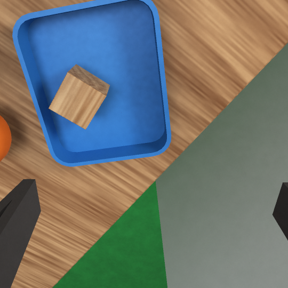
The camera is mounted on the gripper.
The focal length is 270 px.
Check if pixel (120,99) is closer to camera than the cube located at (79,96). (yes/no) No
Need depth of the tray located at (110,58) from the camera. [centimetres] ~23.0 centimetres
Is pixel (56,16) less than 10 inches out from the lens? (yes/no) Yes
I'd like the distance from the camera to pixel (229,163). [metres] ~0.684 metres
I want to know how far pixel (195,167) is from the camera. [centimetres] ~80.7 centimetres
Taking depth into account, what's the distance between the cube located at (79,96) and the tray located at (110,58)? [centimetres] ~4.7 centimetres
